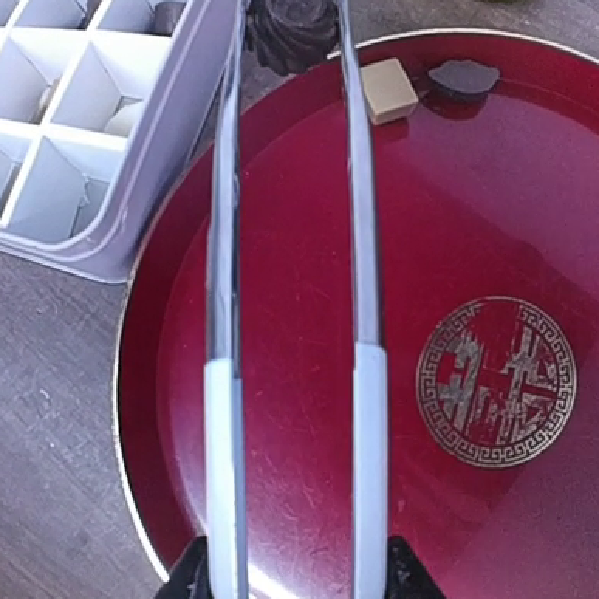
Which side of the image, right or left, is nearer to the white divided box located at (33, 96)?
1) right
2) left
2

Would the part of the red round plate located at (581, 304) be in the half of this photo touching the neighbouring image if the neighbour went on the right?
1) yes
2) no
1

